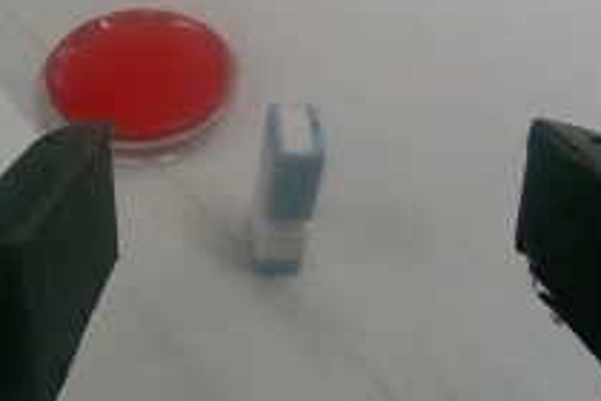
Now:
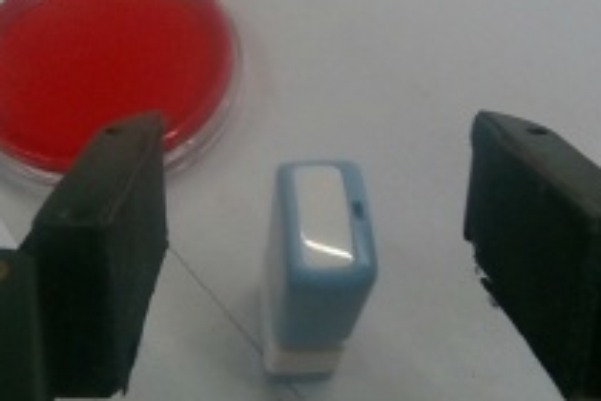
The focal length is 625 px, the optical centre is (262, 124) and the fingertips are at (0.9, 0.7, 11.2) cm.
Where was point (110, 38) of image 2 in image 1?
[144, 60]
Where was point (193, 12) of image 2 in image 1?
[202, 45]
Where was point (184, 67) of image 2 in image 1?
[197, 79]
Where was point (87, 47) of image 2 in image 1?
[129, 65]
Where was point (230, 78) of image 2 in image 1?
[230, 88]
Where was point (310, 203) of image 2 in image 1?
[288, 126]
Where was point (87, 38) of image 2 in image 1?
[128, 59]
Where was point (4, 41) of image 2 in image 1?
[72, 59]
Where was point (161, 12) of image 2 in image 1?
[178, 45]
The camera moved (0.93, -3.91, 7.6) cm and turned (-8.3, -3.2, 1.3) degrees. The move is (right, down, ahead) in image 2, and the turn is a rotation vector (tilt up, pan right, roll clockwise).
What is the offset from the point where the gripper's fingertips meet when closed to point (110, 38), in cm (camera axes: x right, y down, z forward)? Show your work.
Match in image 1: (144, 60)
Lens distortion: small
Without the rotation = (144, 60) rotated by (8.3, 3.2, -1.3) degrees = (175, -30)
Parallax in y = -30 - 38 = -68 px
Pixels from centre = -30 - 124 = -154 px
Depth = (focal length * move down - pixels from centre * move ahead) / parallax = (625 * (-3.91) - (-154) * 7.6) / (-68) = (-2443.75 - (-1170.4)) / (-68) = -1273.35 / (-68) = 18.7 cm
Right of the camera = (x - centre x) * depth / focal length = (110 - 262) * 18.7 / 625 = -4.5 cm
Down from the camera = (y - centre y) * depth / focal length = (38 - 124) * 18.7 / 625 = -2.6 cm
Offset = (right, down, depth) - fingertips = (-4.5, -2.6, 18.7) - (0.9, 0.7, 11.2) = (-5.4, -3.3, 7.5) cm
Would closing now pinch that exact spot? no
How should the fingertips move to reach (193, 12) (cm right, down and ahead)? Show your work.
Match in image 1: (202, 45)
Lens distortion: small
Without the rotation = (202, 45) rotated by (8.3, 3.2, -1.3) degrees = (233, -48)
Parallax in y = -48 - 12 = -60 px
Pixels from centre = -48 - 124 = -172 px
Depth = (focal length * move down - pixels from centre * move ahead) / parallax = (625 * (-3.91) - (-172) * 7.6) / (-60) = (-2443.75 - (-1307.2)) / (-60) = -1136.55 / (-60) = 18.9 cm
Right of the camera = (x - centre x) * depth / focal length = (193 - 262) * 18.9 / 625 = -2.1 cm
Down from the camera = (y - centre y) * depth / focal length = (12 - 124) * 18.9 / 625 = -3.4 cm
Offset = (right, down, depth) - fingertips = (-2.1, -3.4, 18.9) - (0.9, 0.7, 11.2) = (-3.0, -4.1, 7.7) cm
Would closing now pinch that exact spot? no
